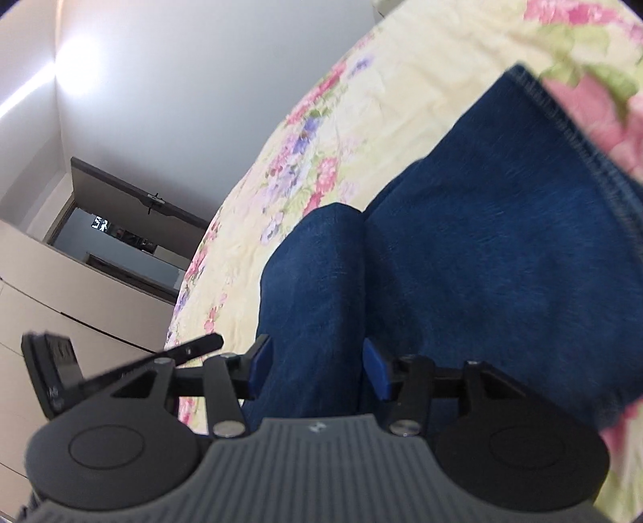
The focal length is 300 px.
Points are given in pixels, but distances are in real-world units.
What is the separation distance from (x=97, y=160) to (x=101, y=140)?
0.277 m

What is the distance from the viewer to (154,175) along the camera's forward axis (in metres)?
2.417

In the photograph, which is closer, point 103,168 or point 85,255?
point 103,168

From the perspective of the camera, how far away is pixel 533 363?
0.335 feet

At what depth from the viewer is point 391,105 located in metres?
0.353

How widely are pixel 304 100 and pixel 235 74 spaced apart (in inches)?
51.22

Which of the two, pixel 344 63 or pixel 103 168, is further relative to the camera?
pixel 103 168

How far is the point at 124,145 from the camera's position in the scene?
211.8cm

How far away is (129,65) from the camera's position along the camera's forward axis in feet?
4.988

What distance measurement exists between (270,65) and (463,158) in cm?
197.5

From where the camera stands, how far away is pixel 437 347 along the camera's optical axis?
161mm

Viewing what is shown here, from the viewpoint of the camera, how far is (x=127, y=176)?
2.409m

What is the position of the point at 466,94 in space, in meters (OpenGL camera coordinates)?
(0.149, 0.176, -0.238)

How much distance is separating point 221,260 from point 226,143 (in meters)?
1.704

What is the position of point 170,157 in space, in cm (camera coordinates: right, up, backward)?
(-128.1, 97.7, -225.9)

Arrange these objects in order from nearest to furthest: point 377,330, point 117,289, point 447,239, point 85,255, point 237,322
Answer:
point 447,239 → point 377,330 → point 237,322 → point 117,289 → point 85,255

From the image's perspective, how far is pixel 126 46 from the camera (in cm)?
138.4

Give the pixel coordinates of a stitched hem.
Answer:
(579, 133)
